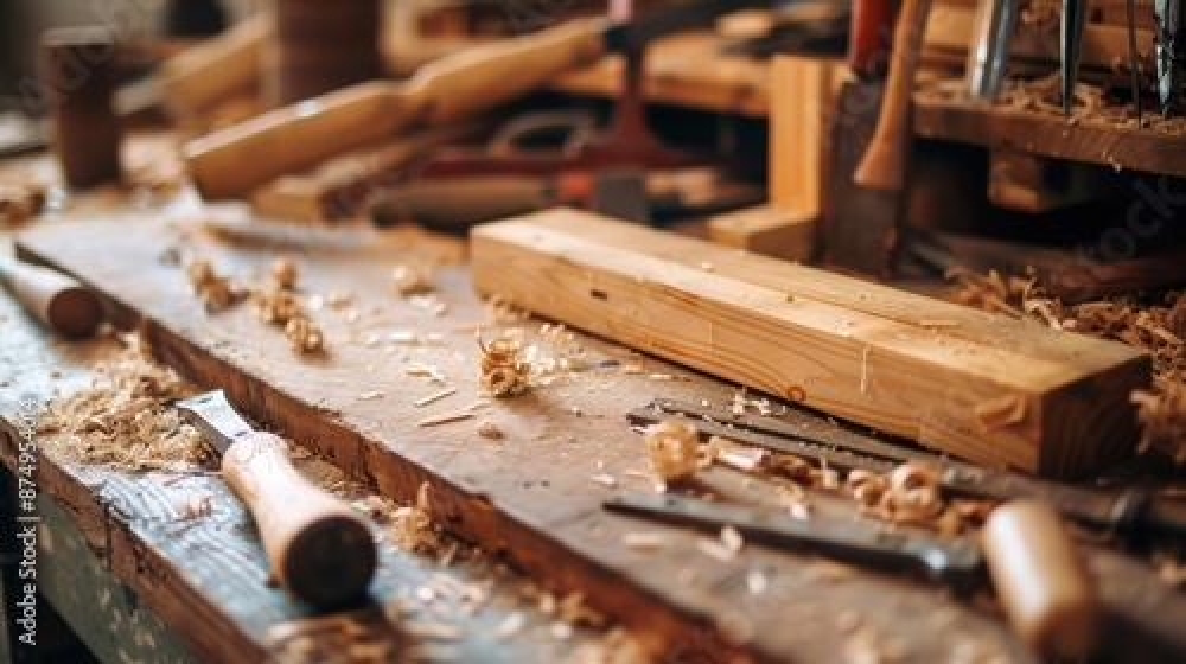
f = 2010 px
**Question:** how far the chisel located at (288, 508) from the pine wood block located at (826, 342)
No need to be exact.
**Answer:** 29 centimeters

**Question:** Measure the width of the chisel located at (288, 508) from the image. No need to be exact.
**Answer:** 3 centimeters

**Question:** Before the grasp: does the pine wood block located at (826, 342) fit within a 8.6 centimeters grip aperture?
**Answer:** Yes

**Question:** What's the depth of the chisel located at (288, 508) in this frame? No need to be exact.
**Answer:** 91 centimeters

**Question:** i need the depth for the pine wood block located at (826, 342)
No need to be exact.
**Answer:** 102 centimeters

